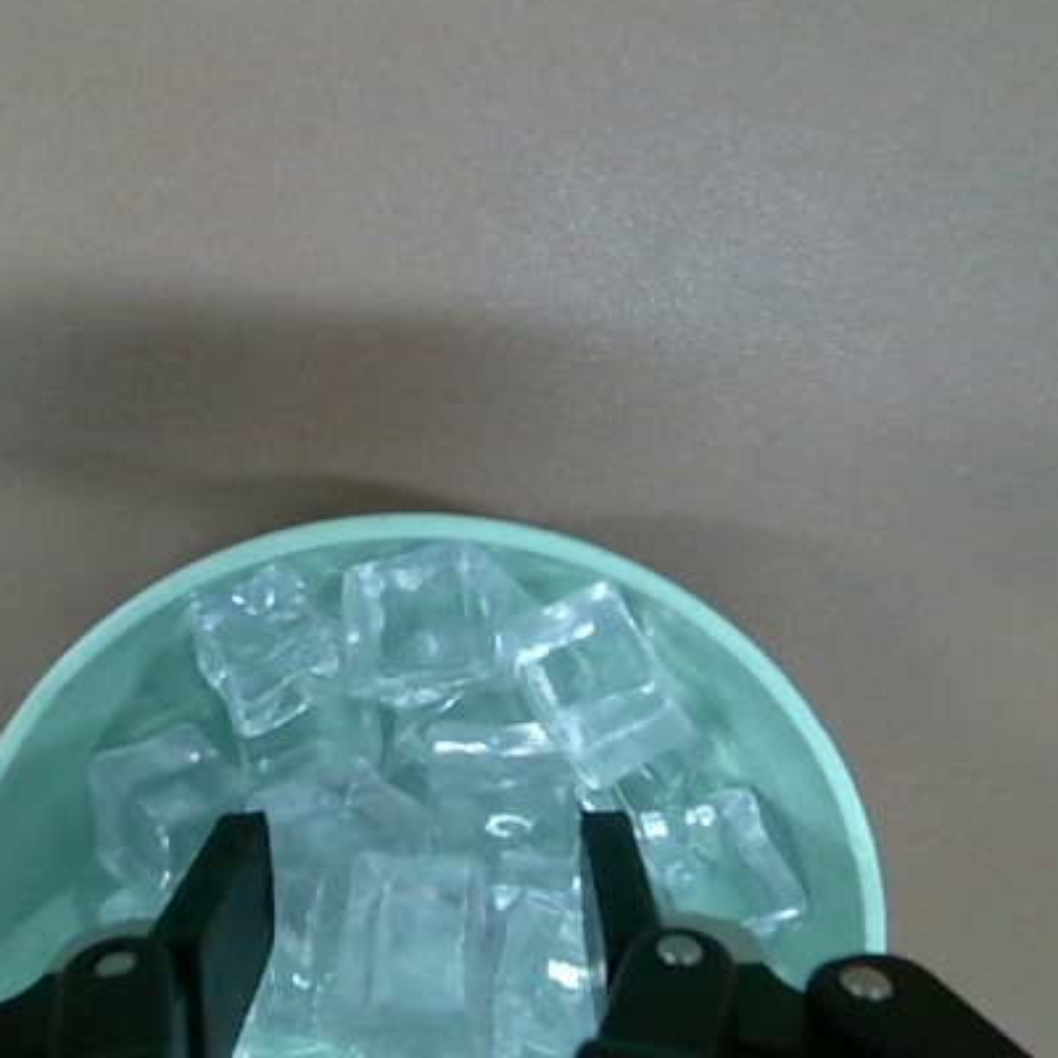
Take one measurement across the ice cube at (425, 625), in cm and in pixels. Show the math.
Physical size ≈ 3.1 cm
Endpoints: (345, 648), (526, 598)
Size in the image = √((526 - 345)² + (648 - 598)²) = 188 px
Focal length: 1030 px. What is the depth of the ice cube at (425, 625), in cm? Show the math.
Distance = focal length × physical size / size in the image = 1030 × 3.1 / 188 = 17.0 cm
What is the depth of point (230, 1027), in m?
0.13
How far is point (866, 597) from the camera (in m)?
0.19
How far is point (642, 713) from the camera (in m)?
0.16
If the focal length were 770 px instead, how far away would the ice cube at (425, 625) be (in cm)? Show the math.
Distance = focal length × physical size / size in the image = 770 × 3.1 / 188 = 12.7 cm
